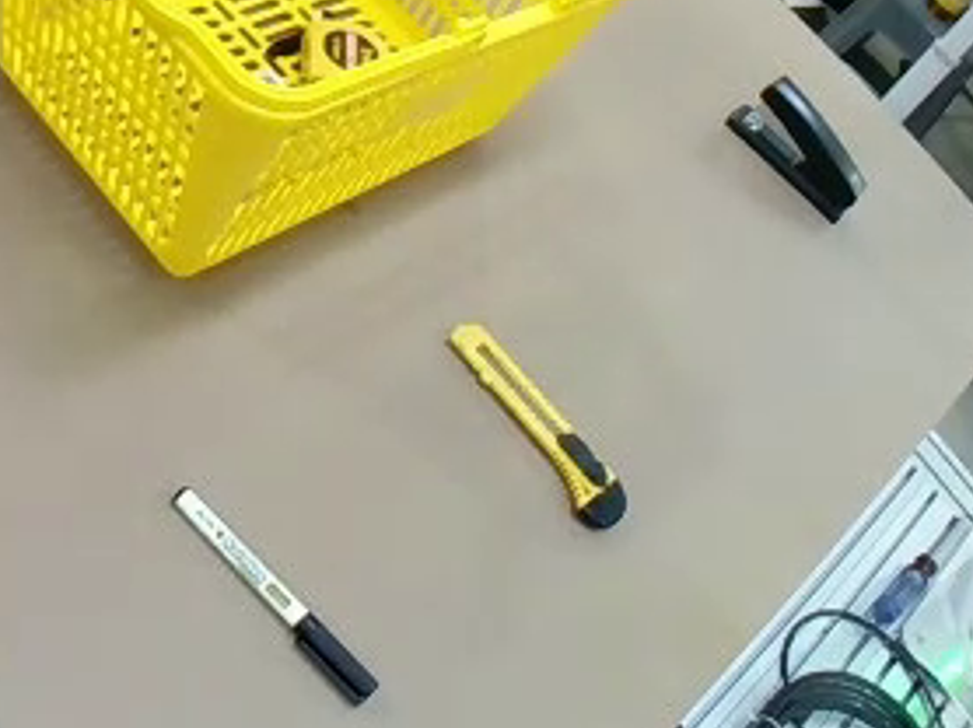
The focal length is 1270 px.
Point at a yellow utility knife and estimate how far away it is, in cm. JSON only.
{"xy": [600, 502], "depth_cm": 71.3}
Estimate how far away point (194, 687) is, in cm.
58.1
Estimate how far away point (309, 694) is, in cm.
60.2
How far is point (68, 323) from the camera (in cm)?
64.5
